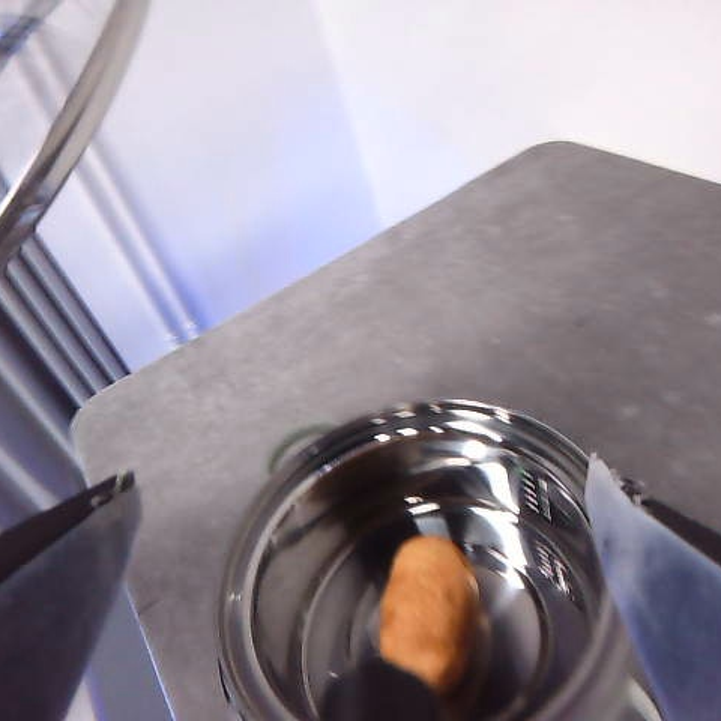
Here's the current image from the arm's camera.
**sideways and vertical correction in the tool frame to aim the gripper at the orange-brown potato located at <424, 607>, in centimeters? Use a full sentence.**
The gripper should go 3.3 centimeters to the right and 20.3 centimeters down.

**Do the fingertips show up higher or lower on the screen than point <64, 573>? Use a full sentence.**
The fingertips are higher in the picture.

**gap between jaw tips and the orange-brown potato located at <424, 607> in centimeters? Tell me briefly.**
That's about 28.5 centimeters.

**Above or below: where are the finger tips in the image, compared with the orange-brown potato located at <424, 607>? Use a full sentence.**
The finger tips appear above the orange-brown potato located at <424, 607> in the image.

